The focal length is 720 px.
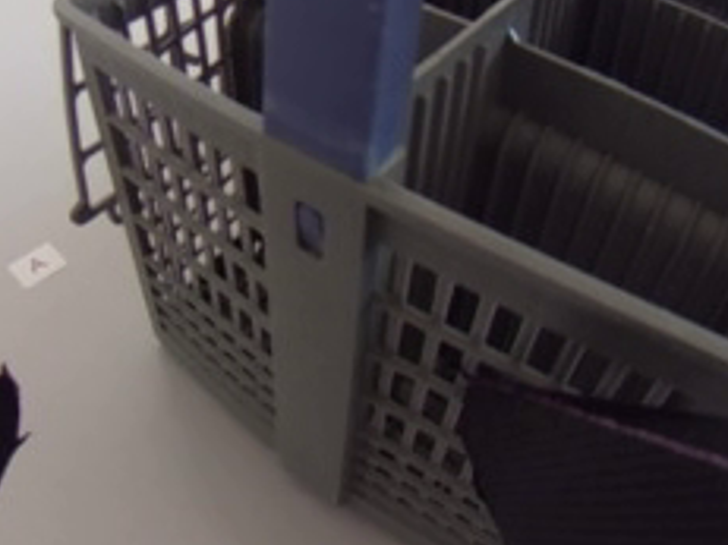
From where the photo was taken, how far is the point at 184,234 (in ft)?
0.502

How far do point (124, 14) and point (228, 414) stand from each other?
115 millimetres

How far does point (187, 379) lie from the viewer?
8.20 inches

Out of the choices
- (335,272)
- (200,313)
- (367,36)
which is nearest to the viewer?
(367,36)

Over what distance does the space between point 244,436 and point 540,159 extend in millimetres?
111

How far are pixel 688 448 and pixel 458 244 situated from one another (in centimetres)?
4.3

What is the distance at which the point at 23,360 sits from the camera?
8.14 inches

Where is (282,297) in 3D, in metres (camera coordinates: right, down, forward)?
(-0.015, 0.005, 0.128)

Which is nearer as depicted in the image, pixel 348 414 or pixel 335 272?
pixel 335 272

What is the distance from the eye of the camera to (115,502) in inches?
7.10

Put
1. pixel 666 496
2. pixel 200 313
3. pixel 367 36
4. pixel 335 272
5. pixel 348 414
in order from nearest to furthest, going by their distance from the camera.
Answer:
1. pixel 666 496
2. pixel 367 36
3. pixel 335 272
4. pixel 348 414
5. pixel 200 313

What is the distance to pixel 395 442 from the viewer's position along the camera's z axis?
0.141 metres

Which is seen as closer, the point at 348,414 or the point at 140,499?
the point at 348,414

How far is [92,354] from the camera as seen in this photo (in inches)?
8.31

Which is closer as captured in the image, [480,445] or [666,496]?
[666,496]

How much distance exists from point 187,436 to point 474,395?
0.384ft

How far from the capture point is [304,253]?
0.117 meters

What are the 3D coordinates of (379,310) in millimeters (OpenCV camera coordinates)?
(3, 6, 116)

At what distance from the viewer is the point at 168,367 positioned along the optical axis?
21.0cm

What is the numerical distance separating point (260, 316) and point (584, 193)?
0.091 meters

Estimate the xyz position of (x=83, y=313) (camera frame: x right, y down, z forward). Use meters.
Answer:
(-0.091, 0.014, 0.221)

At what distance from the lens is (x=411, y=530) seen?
0.580 feet

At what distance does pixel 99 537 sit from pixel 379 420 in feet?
0.297
